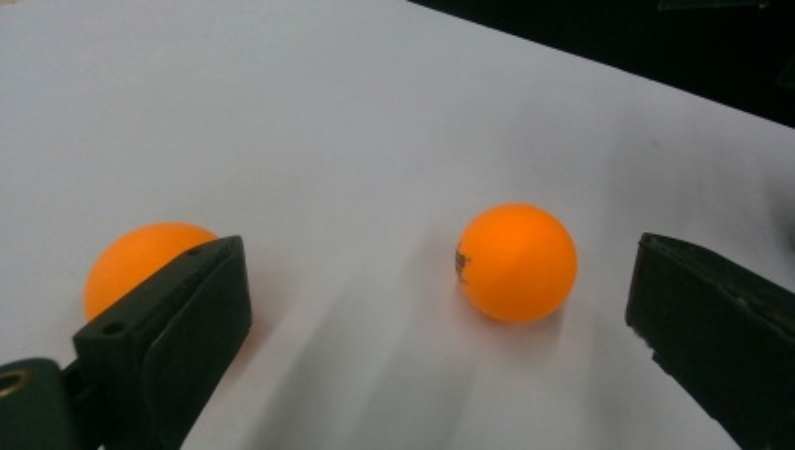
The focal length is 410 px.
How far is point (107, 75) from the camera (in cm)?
21.6
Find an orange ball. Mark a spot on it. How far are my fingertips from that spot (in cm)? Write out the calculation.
Where the fingertips would meet: pixel (432, 252), depth ≈ 11.4 cm
Orange ball: pixel (518, 252), depth ≈ 12.3 cm
Ahead = object depth - fingertip depth = 12.3 - 11.4 = 0.9 cm
Right of the fingertips ≈ 2.7 cm
Down from the fingertips ≈ 0.1 cm
Straight-line distance = sqrt(ahead^2 + right^2 + down^2) = sqrt(0.9^2 + 2.7^2 + 0.1^2) = 2.8 cm
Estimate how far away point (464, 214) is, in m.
0.182
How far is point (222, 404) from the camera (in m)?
0.118
